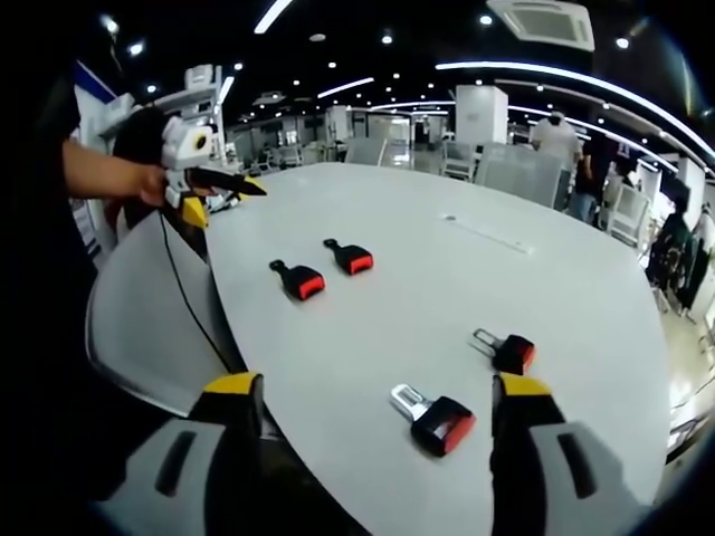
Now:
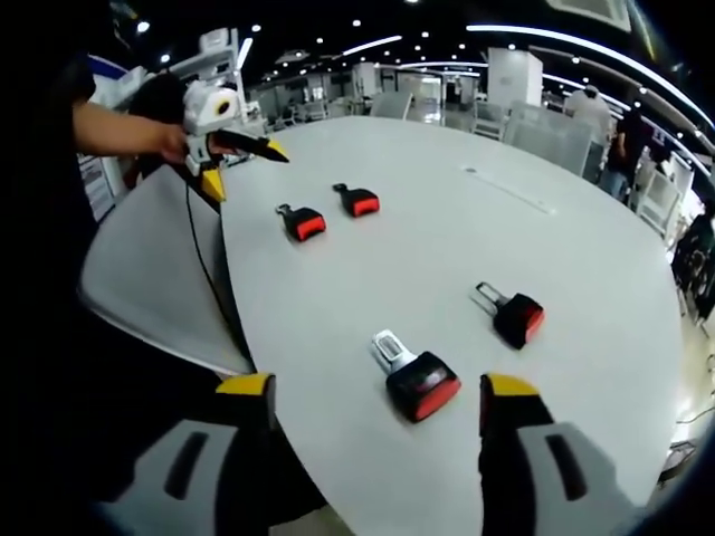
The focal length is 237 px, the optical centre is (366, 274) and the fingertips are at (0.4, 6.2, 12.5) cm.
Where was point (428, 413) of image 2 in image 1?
[451, 448]
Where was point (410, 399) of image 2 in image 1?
[436, 438]
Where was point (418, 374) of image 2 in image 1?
[438, 417]
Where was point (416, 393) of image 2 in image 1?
[440, 433]
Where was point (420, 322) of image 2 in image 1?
[426, 369]
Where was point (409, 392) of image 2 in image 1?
[434, 433]
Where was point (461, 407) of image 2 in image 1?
[478, 436]
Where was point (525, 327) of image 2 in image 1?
[521, 363]
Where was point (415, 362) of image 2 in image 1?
[433, 407]
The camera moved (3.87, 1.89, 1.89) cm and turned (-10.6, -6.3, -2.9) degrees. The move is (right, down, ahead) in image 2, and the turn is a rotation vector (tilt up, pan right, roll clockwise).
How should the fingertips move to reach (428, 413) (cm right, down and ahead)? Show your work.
Same point in image 1: (451, 448)
Lens distortion: too large to triangulate
Estimated depth ~ 15.1 cm
Right of the camera ~ 4.6 cm
Down from the camera ~ 10.5 cm
Offset = (right, down, depth) - fingertips = (4.6, 10.5, 15.1) - (0.4, 6.2, 12.5) = (4.2, 4.3, 2.6) cm
Between the fingers? no
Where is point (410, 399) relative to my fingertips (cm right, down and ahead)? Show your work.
Same point in image 1: (436, 438)
Lens distortion: too large to triangulate
Estimated depth ~ 15.2 cm
Right of the camera ~ 3.2 cm
Down from the camera ~ 9.0 cm
Offset = (right, down, depth) - fingertips = (3.2, 9.0, 15.2) - (0.4, 6.2, 12.5) = (2.8, 2.8, 2.7) cm
Between the fingers? no
